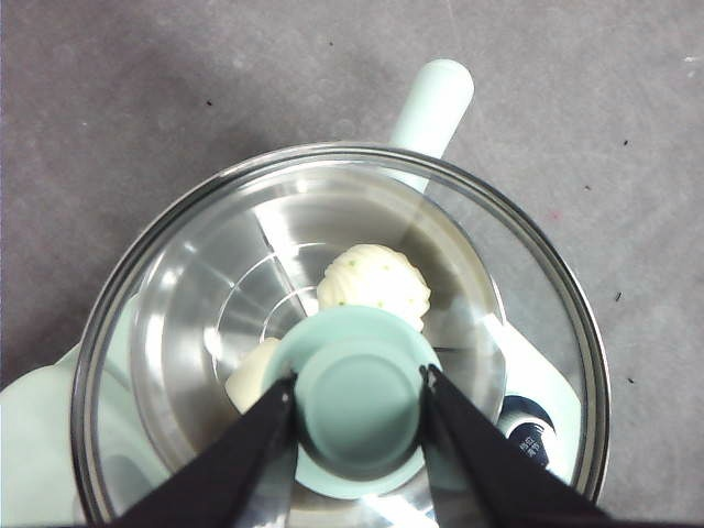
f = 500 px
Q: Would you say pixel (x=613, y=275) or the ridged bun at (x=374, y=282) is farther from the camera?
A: pixel (x=613, y=275)
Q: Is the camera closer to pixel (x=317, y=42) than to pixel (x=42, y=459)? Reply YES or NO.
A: NO
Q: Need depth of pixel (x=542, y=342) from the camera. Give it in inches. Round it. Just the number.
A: 14
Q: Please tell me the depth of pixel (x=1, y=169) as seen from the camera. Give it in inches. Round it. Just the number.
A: 13
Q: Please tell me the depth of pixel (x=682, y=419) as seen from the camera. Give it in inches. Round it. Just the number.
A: 15
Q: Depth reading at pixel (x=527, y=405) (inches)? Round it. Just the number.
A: 11
